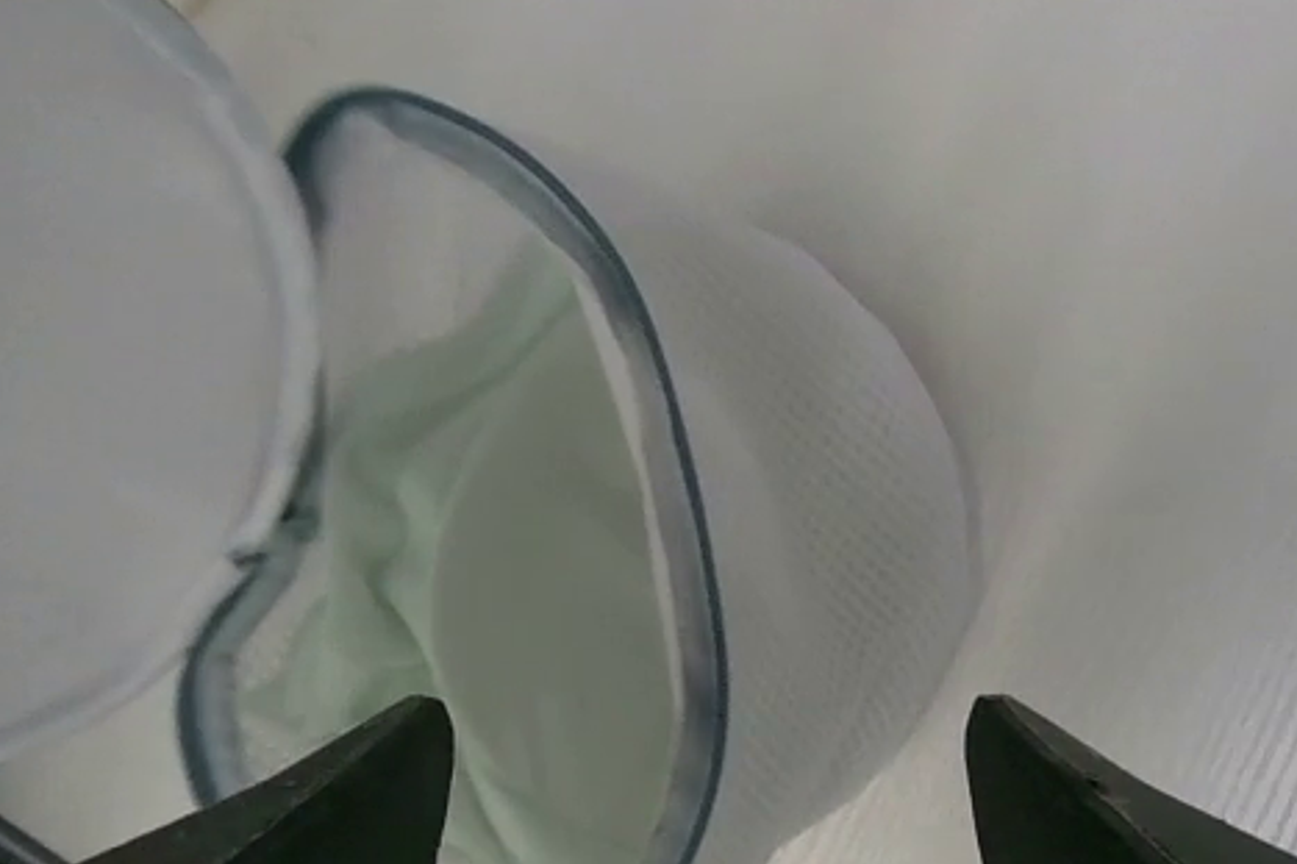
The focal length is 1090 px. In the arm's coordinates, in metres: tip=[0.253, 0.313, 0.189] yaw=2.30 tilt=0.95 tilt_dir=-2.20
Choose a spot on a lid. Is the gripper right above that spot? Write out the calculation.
Lid: at (81, 356)
Spot straight below the gripper: (811, 685)
Error right in the image: about -0.112 m
Error up in the image: about 0.057 m
Image right, in the arm's axes = (cos(yaw), sin(yaw)) = (cos(2.30), sin(2.30)) = (-0.666, 0.746)
Image up, in the arm's axes = (-sin(yaw), cos(yaw)) = (-0.746, -0.666)
Move = error right * image right + error up * image up = -0.112 * (-0.666, 0.746) + 0.057 * (-0.746, -0.666) = (0.032, -0.122) m
New position = tip + move = (0.253, 0.313) + (0.032, -0.122) = (0.285, 0.191) m
Length of the move = sqrt(0.032^2 + (-0.122)^2) = 0.126 m
Lined up (within 0.02 m)? 0.126 >= 0.02, so no
